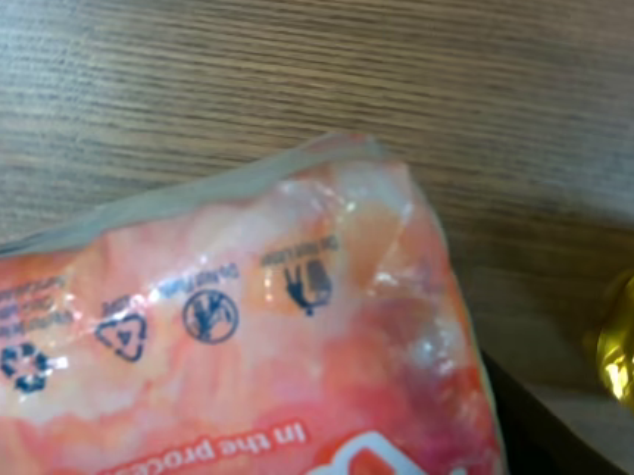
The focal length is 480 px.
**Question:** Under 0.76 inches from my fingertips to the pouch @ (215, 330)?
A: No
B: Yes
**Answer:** A

